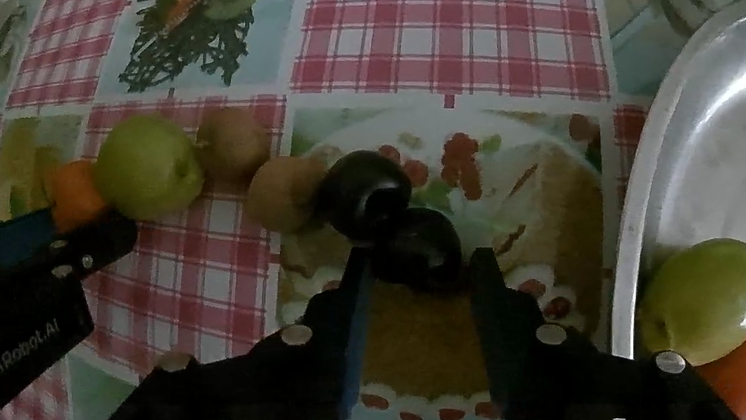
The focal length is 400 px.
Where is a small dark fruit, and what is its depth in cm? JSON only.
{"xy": [366, 189], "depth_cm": 11.3}
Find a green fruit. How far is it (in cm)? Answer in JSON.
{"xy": [147, 171], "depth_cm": 11.3}
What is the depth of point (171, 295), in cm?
13.1
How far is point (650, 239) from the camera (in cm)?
11.4
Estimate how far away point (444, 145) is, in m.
0.137
